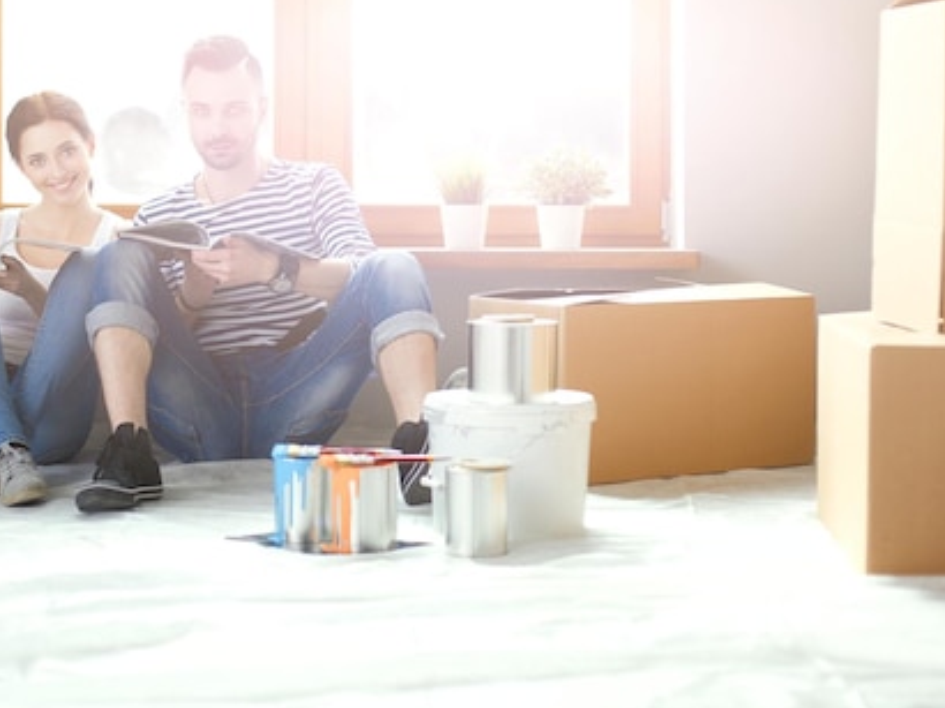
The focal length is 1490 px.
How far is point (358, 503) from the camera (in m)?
1.816
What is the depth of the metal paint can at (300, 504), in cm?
183.1
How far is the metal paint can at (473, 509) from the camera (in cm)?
178.1
